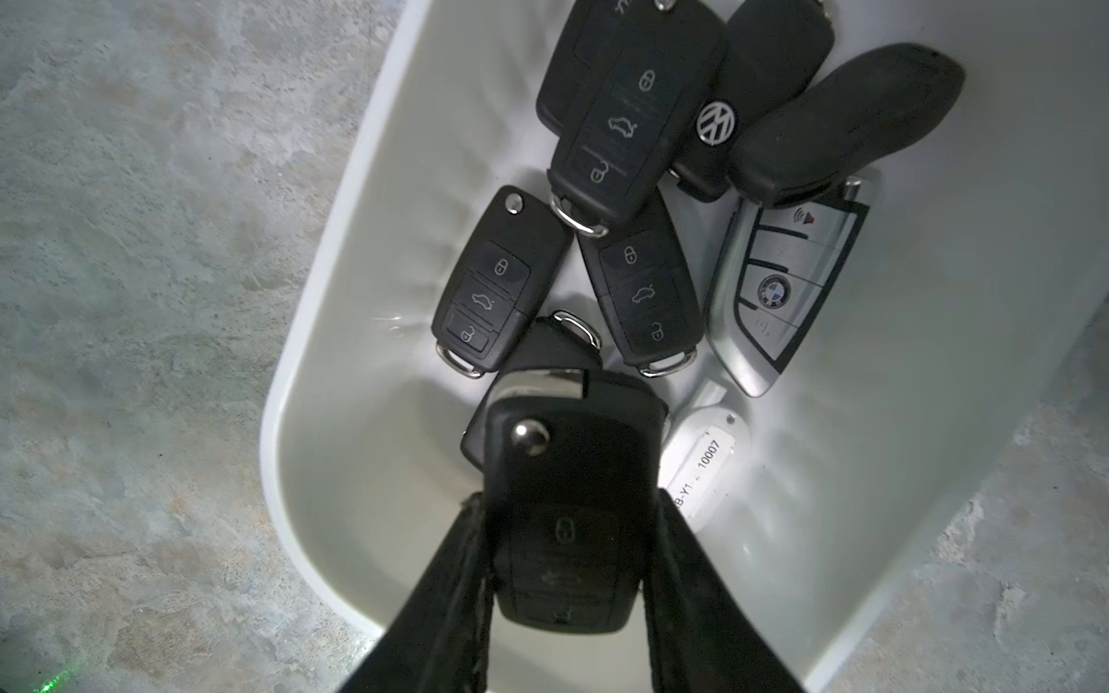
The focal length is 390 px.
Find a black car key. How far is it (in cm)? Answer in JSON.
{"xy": [502, 278], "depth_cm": 14.5}
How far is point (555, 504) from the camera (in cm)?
8.3
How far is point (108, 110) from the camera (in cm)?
16.9
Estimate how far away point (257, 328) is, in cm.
17.1
